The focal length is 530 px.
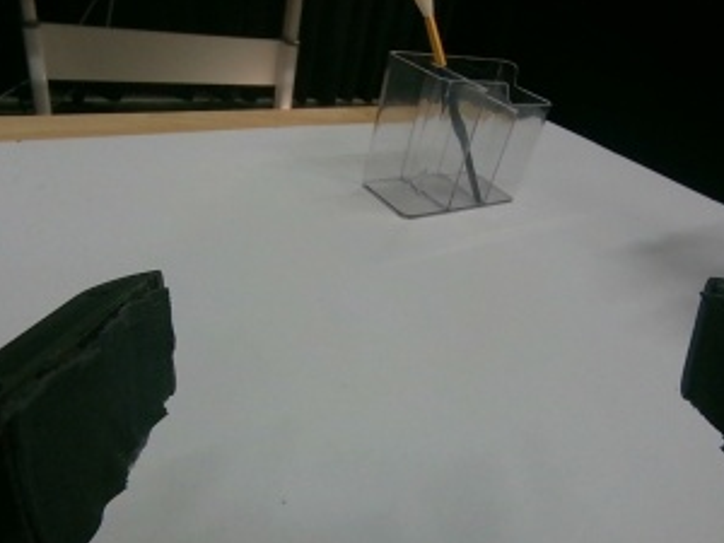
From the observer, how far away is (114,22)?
5.725 feet

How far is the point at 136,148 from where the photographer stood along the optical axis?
390 millimetres

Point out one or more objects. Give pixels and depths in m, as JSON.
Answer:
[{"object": "holder", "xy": [454, 136], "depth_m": 0.360}]

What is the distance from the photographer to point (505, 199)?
0.440 m

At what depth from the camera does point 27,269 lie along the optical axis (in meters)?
0.258

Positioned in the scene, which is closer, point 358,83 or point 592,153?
point 592,153

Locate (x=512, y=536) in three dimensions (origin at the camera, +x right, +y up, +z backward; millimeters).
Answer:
(55, -97, -189)

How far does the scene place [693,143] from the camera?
3.043ft

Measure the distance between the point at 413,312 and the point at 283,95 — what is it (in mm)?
1766

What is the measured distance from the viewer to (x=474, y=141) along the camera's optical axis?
0.374m

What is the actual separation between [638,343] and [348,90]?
2447 millimetres

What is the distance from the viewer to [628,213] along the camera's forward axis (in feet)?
1.571

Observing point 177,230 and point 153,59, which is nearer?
point 177,230

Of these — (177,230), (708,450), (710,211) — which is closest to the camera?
(708,450)

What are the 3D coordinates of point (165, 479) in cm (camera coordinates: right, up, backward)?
(-6.8, -7.2, -18.2)

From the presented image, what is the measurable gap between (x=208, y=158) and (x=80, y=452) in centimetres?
36.3

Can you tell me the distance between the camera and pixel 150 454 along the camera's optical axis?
7.42 inches

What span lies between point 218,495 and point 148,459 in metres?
0.029
